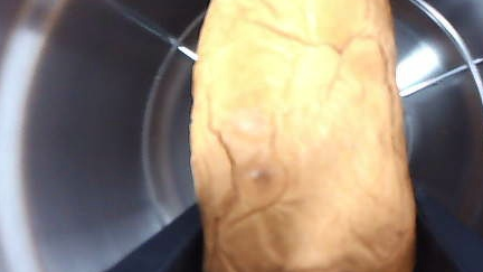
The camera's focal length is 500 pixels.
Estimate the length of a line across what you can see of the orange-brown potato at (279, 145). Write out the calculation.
Actual span: about 4.3 cm
Edge pixels: (192, 155), (404, 132)
Span in the image = sqrt((404 - 192)^2 + (155 - 132)^2) = 213 px
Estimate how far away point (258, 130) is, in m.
0.092
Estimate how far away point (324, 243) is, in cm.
8.9
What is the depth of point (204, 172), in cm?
9.5
